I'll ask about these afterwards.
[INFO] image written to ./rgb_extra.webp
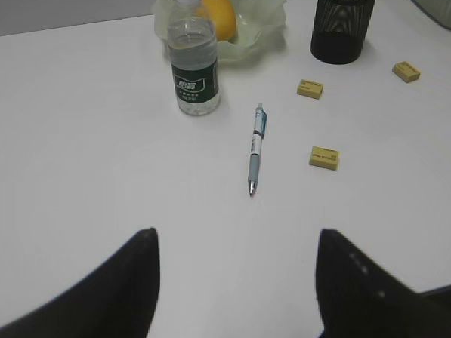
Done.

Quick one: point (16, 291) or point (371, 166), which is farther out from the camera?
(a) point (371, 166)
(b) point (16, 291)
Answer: (a)
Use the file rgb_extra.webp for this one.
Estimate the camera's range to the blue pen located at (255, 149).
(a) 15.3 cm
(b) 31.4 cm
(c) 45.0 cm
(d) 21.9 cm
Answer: (c)
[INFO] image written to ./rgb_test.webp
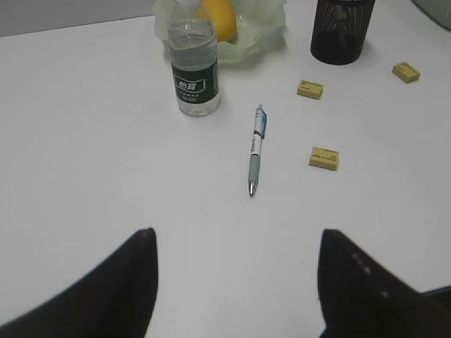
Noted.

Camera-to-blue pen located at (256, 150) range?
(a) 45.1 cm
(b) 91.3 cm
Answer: (a)
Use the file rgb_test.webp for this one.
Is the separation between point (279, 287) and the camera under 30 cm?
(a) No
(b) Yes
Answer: (a)
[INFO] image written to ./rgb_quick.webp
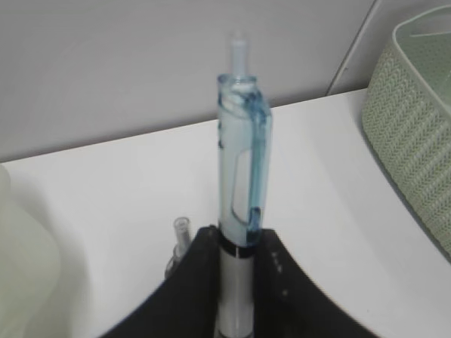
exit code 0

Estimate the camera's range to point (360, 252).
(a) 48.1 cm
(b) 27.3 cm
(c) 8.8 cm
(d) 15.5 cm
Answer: (b)
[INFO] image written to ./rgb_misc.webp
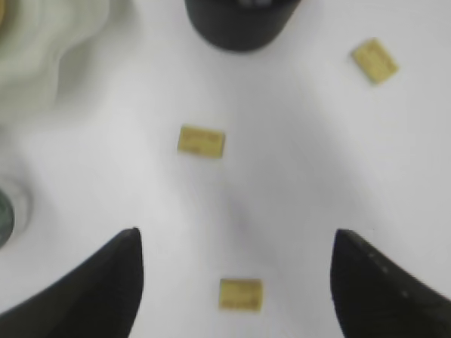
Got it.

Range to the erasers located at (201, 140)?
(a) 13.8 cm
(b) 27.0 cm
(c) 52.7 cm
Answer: (b)
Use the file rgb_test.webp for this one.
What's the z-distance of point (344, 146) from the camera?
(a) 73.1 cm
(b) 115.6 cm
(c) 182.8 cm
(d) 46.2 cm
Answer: (d)
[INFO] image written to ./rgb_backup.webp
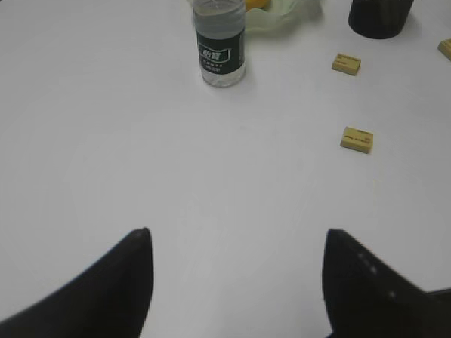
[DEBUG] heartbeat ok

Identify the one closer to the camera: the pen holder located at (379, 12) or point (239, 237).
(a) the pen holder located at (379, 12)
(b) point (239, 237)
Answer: (b)
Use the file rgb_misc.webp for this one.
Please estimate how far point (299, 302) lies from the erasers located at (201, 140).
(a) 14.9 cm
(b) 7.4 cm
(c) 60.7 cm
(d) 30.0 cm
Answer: (a)
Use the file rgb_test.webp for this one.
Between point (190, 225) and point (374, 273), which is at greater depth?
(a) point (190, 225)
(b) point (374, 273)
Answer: (a)
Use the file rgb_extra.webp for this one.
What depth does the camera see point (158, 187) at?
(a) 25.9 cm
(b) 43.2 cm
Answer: (b)
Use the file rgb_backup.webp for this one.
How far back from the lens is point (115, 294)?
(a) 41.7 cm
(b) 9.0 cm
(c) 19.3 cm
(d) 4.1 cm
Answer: (b)
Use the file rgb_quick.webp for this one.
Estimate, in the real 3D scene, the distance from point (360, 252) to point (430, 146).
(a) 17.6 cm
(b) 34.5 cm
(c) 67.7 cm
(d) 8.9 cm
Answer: (d)
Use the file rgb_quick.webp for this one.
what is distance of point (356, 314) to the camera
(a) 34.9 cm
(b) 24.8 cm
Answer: (b)
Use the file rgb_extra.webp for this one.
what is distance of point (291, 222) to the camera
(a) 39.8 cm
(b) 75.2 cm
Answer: (a)
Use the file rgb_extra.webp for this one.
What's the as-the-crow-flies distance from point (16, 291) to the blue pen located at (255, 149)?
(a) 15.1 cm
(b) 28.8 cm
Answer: (b)
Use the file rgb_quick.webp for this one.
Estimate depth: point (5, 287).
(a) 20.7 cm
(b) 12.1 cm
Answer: (a)
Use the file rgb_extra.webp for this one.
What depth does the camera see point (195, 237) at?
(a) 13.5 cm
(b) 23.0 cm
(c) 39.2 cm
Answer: (c)
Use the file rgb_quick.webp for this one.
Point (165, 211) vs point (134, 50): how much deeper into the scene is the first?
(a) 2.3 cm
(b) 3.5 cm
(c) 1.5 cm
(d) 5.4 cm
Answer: (b)
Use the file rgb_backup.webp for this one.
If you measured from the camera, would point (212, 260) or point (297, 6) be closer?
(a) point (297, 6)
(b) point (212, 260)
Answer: (b)
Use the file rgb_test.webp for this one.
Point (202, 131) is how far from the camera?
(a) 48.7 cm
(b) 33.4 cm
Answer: (a)
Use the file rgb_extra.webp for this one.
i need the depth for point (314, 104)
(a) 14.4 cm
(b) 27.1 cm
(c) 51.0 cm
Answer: (c)
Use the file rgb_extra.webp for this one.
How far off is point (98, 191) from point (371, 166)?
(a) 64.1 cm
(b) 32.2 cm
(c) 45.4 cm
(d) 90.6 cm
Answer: (b)
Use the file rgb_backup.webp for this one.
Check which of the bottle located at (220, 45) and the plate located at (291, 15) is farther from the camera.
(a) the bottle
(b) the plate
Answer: (b)
